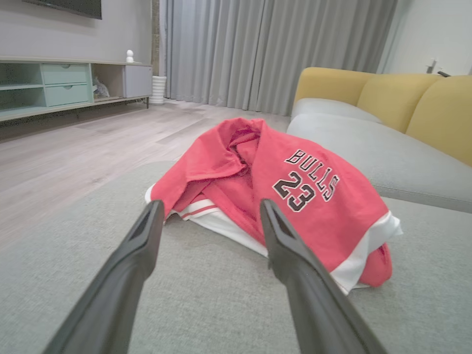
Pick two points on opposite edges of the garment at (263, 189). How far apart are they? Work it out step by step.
Physical size ≈ 22.0 cm
Edges: (183, 155), (384, 240)
Size in the image = √((384 - 183)² + (240 - 155)²) = 218 px
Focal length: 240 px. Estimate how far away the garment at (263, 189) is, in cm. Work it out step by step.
Distance = focal length · physical size / size in the image = 240 · 22.0 / 218 = 24.2 cm
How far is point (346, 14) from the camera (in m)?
2.853
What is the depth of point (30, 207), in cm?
93.7
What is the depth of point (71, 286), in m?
0.209
